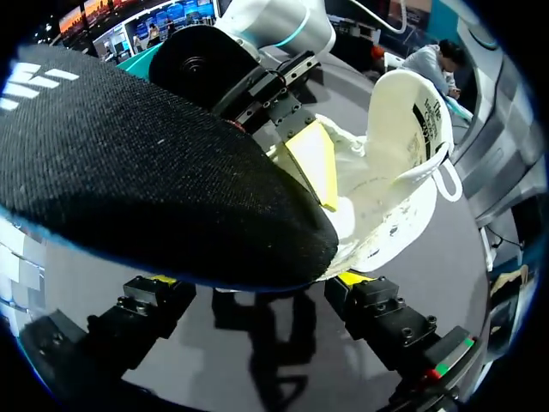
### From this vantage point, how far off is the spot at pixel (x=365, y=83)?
It's roughly 15 in from the lens.

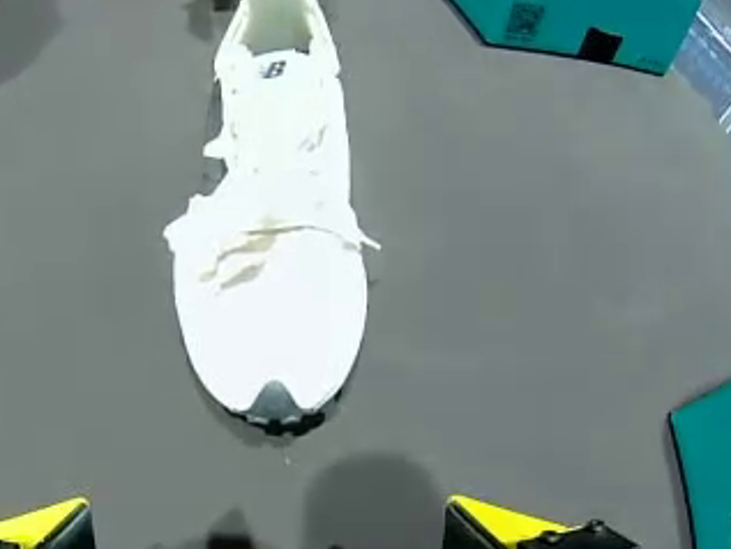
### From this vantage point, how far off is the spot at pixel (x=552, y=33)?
It's roughly 19 in from the lens.

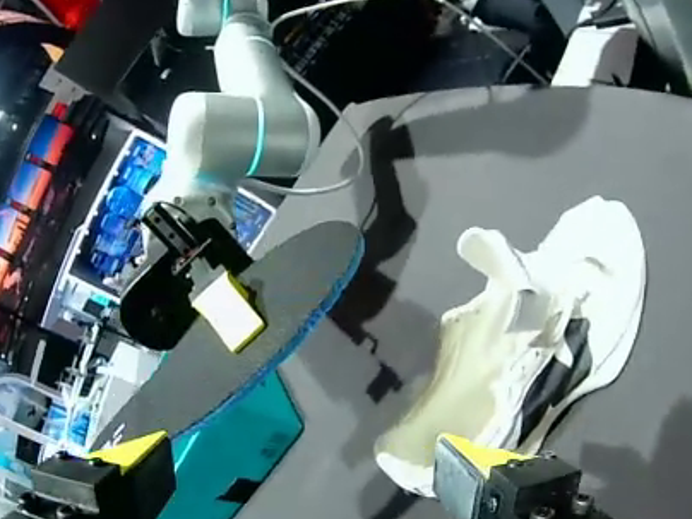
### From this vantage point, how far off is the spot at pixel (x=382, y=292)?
It's roughly 20 in from the lens.

